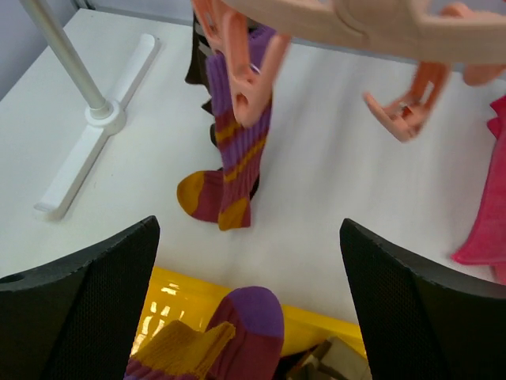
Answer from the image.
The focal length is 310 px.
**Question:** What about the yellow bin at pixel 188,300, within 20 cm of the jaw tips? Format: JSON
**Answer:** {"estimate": false}

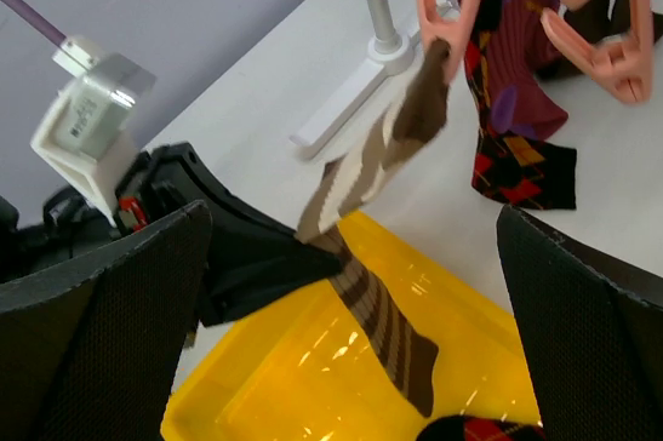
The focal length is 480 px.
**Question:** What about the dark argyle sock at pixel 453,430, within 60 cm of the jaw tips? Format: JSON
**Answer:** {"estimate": true}

